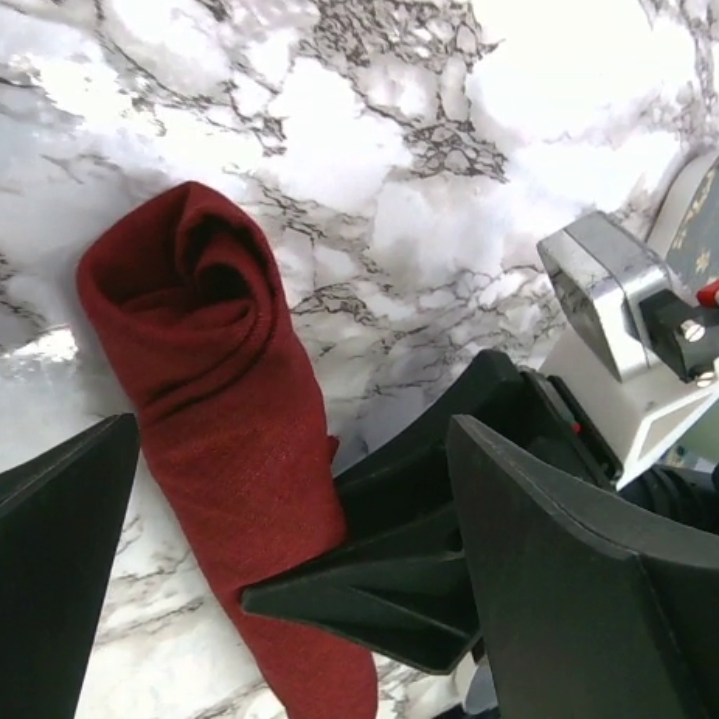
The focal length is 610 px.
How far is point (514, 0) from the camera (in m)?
0.231
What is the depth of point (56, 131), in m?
0.149
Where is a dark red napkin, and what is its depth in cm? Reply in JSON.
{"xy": [179, 284], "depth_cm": 17.6}
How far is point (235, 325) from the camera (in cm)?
16.5
